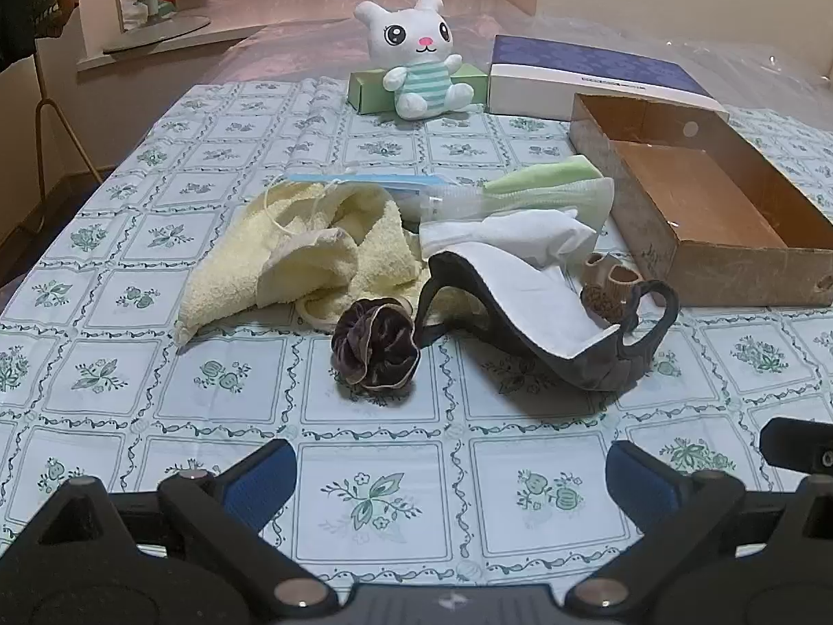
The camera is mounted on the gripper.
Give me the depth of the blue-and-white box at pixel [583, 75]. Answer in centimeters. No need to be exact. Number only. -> 68
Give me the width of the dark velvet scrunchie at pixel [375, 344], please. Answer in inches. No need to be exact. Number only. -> 2
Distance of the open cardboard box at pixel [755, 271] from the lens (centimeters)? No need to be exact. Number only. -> 38
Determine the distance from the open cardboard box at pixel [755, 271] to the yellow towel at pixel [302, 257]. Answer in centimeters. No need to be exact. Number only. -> 36
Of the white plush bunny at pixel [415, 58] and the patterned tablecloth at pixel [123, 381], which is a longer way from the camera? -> white plush bunny
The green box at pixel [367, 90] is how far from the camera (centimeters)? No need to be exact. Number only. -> 65
